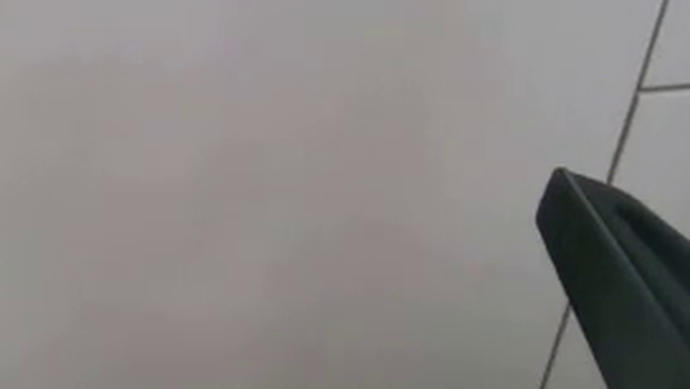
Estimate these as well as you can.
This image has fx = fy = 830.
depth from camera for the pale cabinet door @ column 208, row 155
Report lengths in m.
0.355m

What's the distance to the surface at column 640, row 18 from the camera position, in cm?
38.2cm

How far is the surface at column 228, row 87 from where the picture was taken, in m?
0.339m

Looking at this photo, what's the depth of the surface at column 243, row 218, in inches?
15.0in

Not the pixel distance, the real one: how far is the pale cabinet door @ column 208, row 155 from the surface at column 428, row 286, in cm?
15.0cm

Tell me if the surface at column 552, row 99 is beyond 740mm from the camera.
no

